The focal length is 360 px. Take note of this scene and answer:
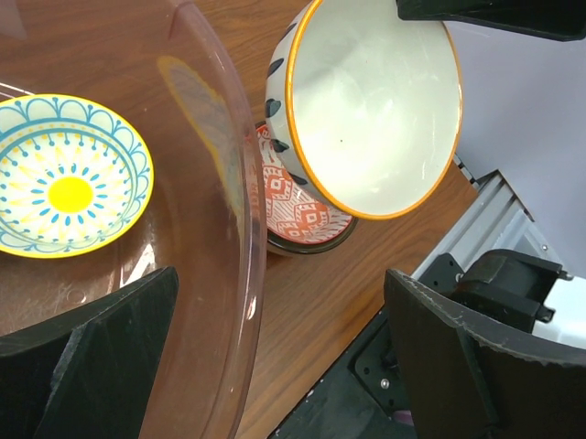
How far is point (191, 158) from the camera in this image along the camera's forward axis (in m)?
0.351

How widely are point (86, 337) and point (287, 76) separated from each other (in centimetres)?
11.2

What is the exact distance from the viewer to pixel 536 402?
0.056 meters

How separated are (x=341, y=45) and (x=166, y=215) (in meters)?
0.215

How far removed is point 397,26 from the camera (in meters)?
0.184

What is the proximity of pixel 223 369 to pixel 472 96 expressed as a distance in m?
0.528

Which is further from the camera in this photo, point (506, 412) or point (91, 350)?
point (91, 350)

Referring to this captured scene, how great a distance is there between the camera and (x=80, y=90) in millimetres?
325

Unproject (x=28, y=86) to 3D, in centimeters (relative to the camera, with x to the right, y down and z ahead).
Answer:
(-23.3, -11.7, 30.4)

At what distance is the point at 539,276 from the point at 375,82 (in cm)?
21.3

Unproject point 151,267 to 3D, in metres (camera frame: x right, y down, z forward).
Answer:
(-0.127, 0.039, 0.305)

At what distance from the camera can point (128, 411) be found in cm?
10.7

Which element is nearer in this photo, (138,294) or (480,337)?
(480,337)

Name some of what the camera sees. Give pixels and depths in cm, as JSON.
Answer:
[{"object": "held bowl", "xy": [375, 101], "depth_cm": 21.2}, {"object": "small yellow-inside bowl", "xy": [69, 178], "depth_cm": 28.6}]

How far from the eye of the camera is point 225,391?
0.155 meters

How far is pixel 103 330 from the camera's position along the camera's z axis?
0.304ft

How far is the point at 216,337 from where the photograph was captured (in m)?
0.311
